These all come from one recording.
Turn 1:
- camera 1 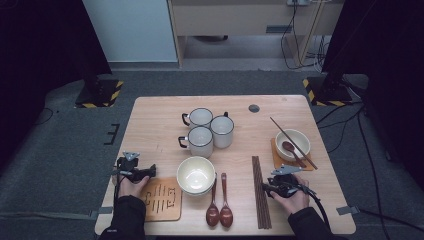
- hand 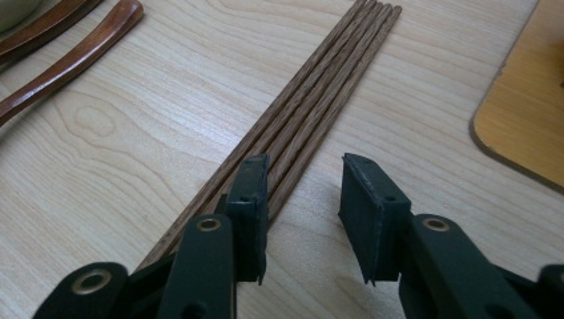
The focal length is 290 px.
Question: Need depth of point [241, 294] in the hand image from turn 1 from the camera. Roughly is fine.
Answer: 0.11 metres

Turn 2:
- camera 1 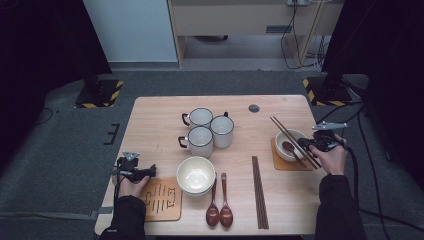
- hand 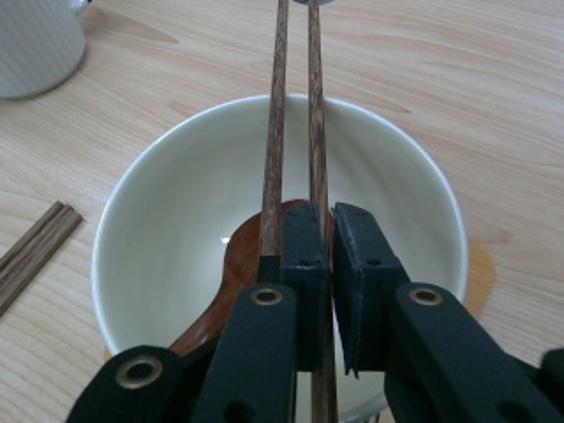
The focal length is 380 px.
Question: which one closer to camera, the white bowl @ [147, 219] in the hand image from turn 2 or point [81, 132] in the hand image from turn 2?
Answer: the white bowl @ [147, 219] in the hand image from turn 2

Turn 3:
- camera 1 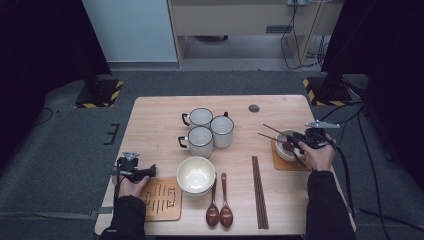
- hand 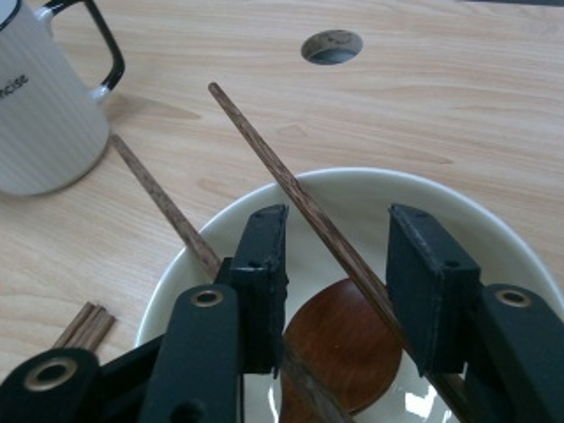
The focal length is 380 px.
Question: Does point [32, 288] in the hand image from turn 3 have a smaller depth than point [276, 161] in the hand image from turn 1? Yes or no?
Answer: no

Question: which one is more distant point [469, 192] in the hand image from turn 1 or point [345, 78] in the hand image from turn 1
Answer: point [345, 78] in the hand image from turn 1

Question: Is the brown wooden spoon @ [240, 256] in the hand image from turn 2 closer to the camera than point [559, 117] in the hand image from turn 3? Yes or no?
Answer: yes

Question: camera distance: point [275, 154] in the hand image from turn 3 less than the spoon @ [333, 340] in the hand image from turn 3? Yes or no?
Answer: no

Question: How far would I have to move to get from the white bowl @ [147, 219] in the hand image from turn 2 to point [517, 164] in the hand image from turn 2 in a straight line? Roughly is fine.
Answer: 0.20 metres

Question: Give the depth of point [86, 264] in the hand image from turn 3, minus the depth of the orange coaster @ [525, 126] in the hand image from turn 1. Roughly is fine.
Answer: 0.10 metres

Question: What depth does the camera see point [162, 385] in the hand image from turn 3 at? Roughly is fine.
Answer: 0.05 metres

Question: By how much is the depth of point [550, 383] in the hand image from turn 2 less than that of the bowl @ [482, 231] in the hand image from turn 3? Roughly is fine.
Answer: 0.06 metres

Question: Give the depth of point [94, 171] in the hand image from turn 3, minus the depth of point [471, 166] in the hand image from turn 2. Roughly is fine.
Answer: 0.06 metres

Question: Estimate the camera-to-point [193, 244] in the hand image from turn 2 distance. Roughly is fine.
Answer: 0.17 metres

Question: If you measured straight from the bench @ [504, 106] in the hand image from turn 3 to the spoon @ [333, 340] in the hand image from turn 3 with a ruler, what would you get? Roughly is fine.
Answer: 0.19 metres

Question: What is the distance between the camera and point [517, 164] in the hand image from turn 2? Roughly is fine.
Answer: 0.21 metres

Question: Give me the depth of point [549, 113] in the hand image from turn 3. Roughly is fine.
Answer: 0.22 metres

